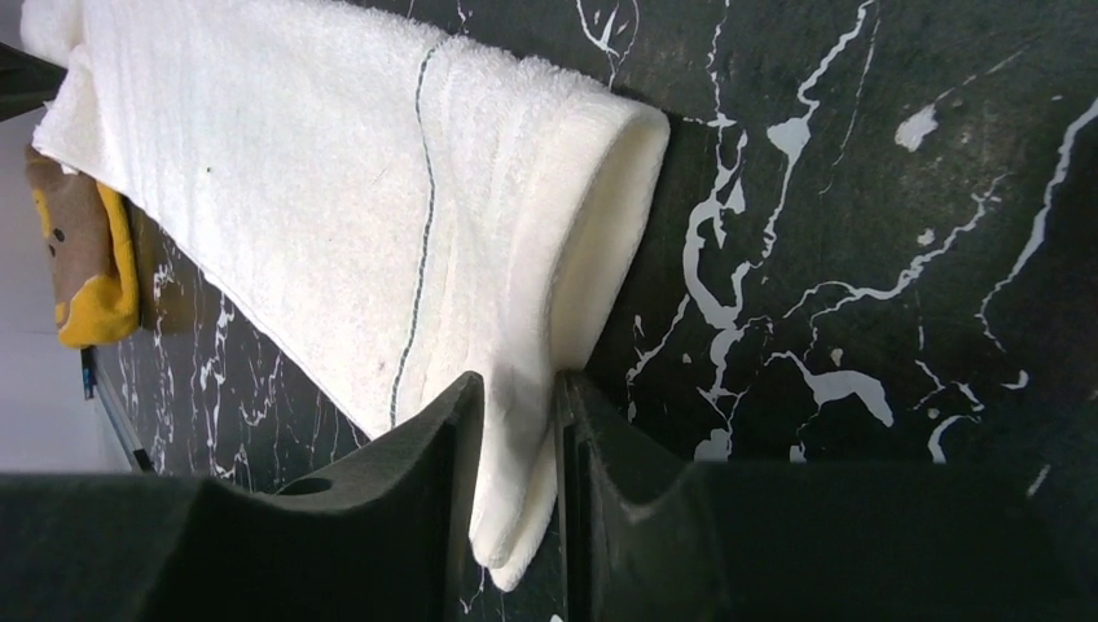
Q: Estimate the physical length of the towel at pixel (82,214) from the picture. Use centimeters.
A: 14.0
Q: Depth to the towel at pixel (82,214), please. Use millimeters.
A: 454
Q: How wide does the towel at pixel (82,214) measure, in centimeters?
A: 7.0
